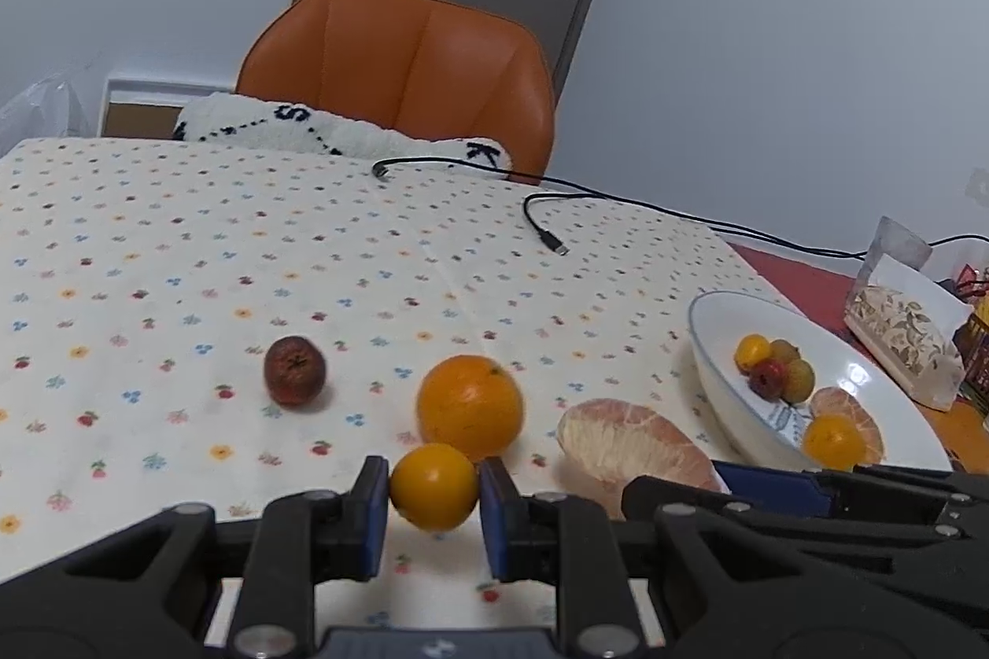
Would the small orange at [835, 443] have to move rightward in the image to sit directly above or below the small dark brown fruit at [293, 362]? no
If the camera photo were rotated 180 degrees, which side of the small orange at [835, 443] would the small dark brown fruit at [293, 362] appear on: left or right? right
